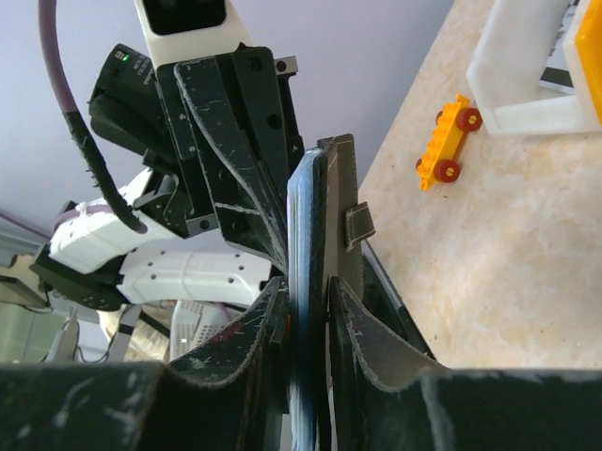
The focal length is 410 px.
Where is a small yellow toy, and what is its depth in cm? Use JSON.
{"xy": [438, 168], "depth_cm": 47.5}
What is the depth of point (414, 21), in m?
0.69
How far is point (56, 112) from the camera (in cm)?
66.5
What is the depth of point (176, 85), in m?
0.21
